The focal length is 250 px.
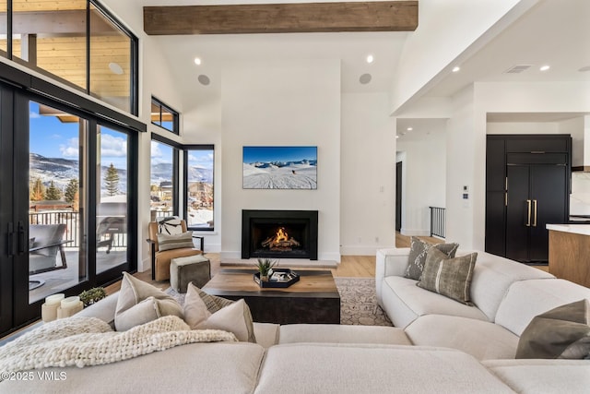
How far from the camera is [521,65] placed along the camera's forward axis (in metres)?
3.67

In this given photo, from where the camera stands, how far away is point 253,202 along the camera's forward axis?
475 cm

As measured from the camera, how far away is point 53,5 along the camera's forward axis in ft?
9.27

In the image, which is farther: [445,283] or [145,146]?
[145,146]

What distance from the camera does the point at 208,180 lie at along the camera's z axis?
18.7 feet

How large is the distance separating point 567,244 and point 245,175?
4751mm

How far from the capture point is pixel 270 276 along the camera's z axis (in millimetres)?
2586

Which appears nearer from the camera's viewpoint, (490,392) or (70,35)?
(490,392)

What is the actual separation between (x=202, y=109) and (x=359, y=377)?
5.82m

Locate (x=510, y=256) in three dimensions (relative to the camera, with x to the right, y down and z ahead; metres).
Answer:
(3.85, 1.06, 4.48)

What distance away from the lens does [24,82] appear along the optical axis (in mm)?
2336

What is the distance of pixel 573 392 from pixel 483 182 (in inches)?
172

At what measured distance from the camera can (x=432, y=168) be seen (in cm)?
734

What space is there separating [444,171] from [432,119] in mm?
2754

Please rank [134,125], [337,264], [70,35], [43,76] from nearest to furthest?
1. [43,76]
2. [70,35]
3. [134,125]
4. [337,264]

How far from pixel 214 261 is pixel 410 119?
492cm

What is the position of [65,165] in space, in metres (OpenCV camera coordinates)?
(-2.72, -0.37, 2.97)

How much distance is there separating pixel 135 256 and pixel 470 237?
18.6 feet

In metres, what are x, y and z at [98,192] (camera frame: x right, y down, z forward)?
(-2.70, -0.06, 3.43)

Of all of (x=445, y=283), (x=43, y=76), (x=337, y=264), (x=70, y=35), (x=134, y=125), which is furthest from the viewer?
(x=337, y=264)

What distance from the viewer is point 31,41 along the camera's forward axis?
2529 mm

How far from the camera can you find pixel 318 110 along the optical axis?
4652 millimetres

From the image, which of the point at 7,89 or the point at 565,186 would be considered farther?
the point at 565,186
